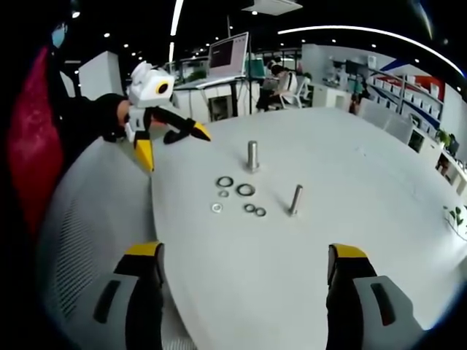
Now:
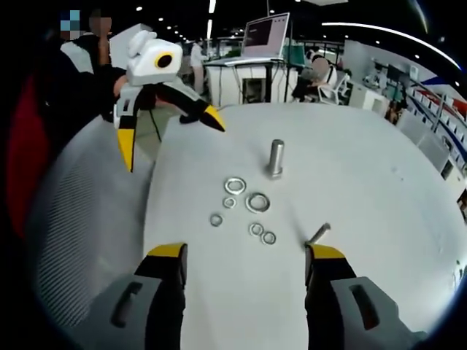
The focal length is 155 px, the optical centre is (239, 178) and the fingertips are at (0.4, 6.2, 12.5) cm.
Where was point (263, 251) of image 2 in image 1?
[257, 222]
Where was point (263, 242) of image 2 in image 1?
[256, 216]
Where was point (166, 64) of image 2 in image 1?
[164, 90]
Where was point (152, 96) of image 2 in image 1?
[149, 117]
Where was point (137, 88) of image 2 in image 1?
[142, 110]
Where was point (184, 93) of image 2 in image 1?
[176, 114]
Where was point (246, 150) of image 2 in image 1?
[228, 155]
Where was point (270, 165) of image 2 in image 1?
[249, 162]
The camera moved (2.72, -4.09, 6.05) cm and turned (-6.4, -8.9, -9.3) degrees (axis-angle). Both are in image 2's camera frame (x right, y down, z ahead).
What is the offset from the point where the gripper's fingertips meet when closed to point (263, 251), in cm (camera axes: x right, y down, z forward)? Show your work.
Match in image 1: (257, 222)
Lens distortion: too large to triangulate
Depth by eye ~ 17.3 cm
Right of the camera ~ 2.9 cm
Down from the camera ~ 9.0 cm
Offset = (right, down, depth) - fingertips = (2.9, 9.0, 17.3) - (0.4, 6.2, 12.5) = (2.5, 2.8, 4.8) cm
If I closed now, would that point be between the fingertips? no
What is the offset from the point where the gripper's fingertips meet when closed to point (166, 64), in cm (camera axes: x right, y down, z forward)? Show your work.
Match in image 1: (164, 90)
Lens distortion: too large to triangulate
Depth by eye ~ 14.3 cm
Right of the camera ~ -9.5 cm
Down from the camera ~ -14.7 cm
Offset = (right, down, depth) - fingertips = (-9.5, -14.7, 14.3) - (0.4, 6.2, 12.5) = (-9.9, -20.9, 1.8) cm
If I closed now, would that point be between the fingertips? no
